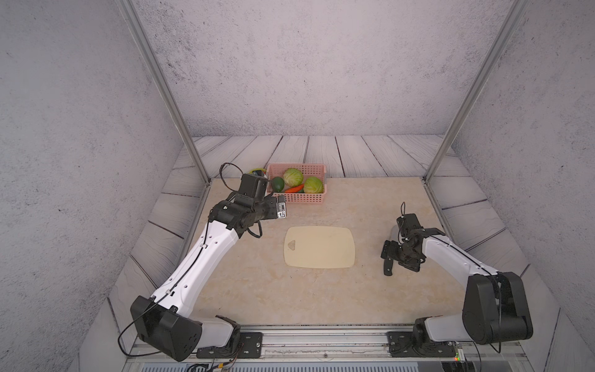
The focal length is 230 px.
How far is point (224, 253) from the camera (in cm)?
49.6
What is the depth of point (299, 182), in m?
1.155
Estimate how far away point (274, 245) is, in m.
0.988
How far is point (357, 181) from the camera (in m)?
1.234
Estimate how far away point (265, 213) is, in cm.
65.6
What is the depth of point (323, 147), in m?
1.124
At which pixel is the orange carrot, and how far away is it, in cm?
(295, 189), 117.5 cm
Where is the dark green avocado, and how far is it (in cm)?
(276, 183), 116.8 cm
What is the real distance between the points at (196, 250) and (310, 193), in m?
0.676
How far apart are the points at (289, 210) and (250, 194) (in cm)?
55.1
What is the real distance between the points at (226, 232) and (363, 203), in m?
0.787
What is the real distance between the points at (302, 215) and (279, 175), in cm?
26.5
